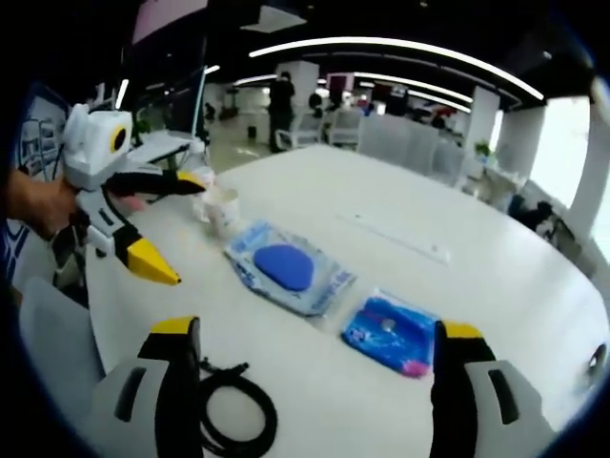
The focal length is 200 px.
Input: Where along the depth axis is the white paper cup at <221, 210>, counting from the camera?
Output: 33.2 cm
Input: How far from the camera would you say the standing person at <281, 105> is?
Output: 281.9 cm
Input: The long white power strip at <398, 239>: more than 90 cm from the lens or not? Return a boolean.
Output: false
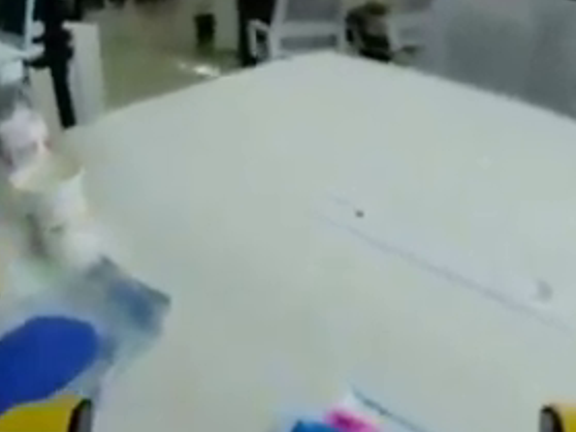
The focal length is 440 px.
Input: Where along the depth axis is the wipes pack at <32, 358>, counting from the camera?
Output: 26.8 cm
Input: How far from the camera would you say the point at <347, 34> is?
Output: 262.8 cm
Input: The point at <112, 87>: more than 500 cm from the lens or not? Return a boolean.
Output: false
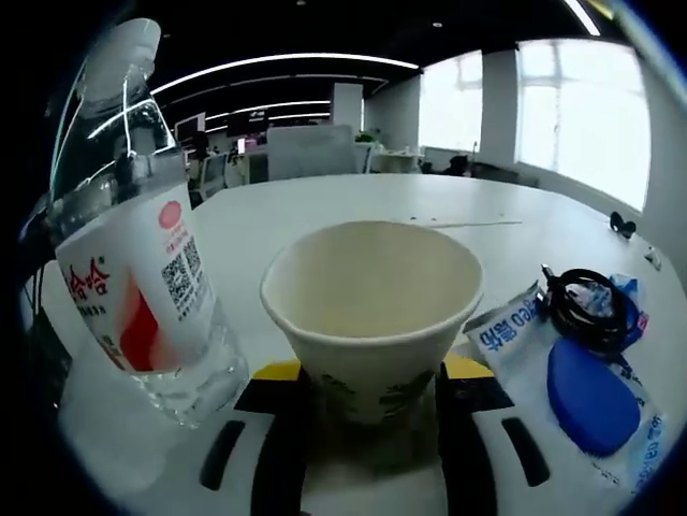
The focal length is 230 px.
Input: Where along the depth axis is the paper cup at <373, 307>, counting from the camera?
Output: 11.1 cm
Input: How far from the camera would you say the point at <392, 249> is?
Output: 10.3 cm
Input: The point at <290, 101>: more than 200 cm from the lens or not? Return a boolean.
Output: true
